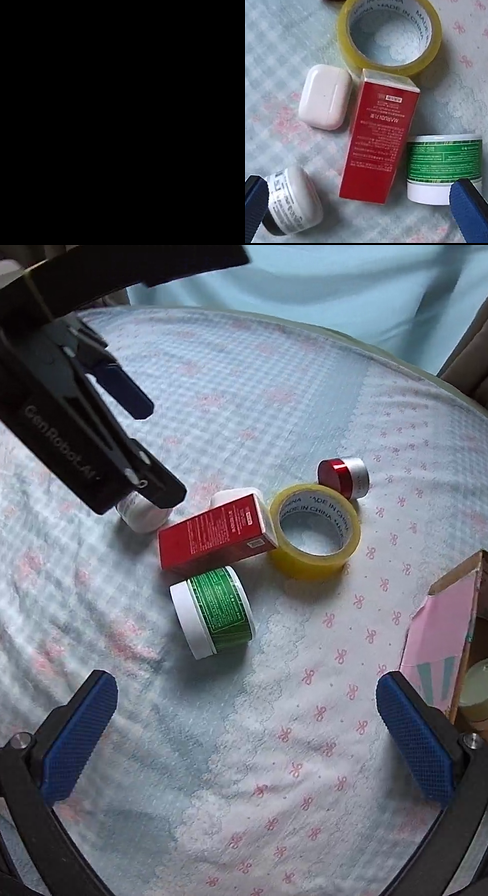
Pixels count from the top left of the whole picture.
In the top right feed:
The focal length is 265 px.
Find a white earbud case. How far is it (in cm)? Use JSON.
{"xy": [324, 96], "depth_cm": 24.4}
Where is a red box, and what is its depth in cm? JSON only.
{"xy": [382, 139], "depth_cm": 20.1}
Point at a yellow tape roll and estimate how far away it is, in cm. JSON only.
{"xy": [388, 29], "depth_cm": 27.1}
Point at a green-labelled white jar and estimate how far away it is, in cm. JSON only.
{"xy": [443, 170], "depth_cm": 20.3}
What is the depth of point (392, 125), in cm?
19.8
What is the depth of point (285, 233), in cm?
20.7
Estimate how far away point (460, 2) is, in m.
0.28
